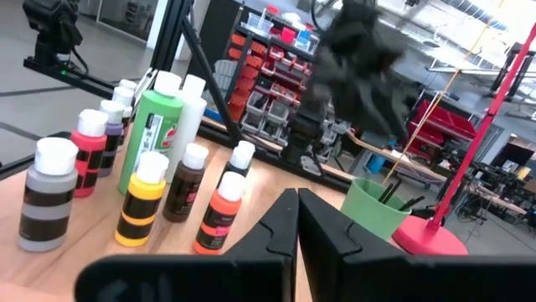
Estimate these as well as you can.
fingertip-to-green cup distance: 27.2 centimetres
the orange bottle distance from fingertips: 19.1 centimetres
